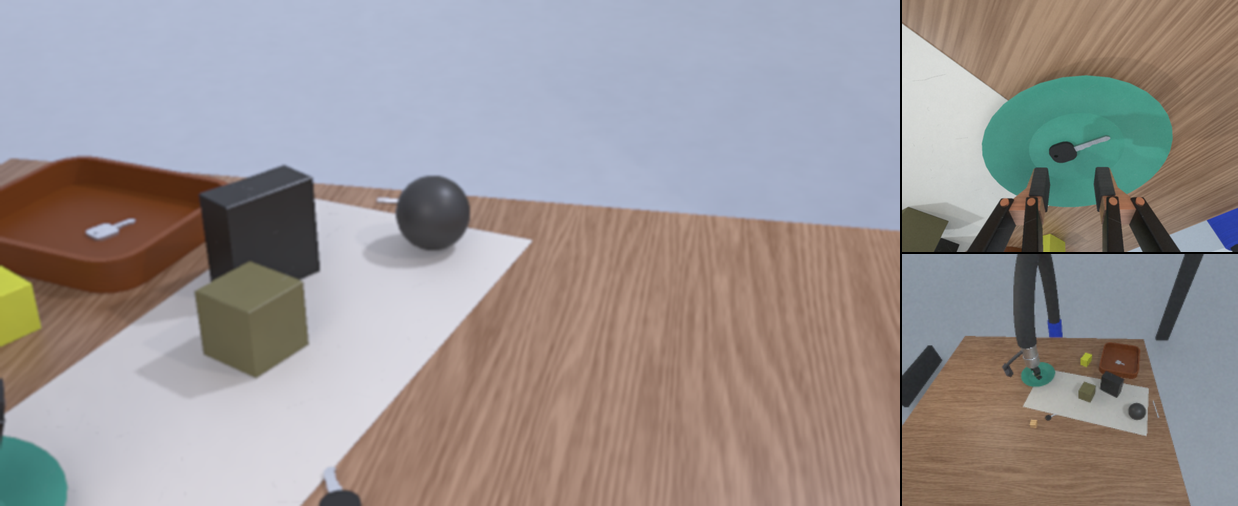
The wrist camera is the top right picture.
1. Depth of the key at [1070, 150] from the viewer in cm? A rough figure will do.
15 cm.
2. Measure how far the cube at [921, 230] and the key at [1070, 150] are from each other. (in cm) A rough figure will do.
23 cm.
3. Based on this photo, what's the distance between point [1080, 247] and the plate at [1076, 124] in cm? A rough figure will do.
33 cm.
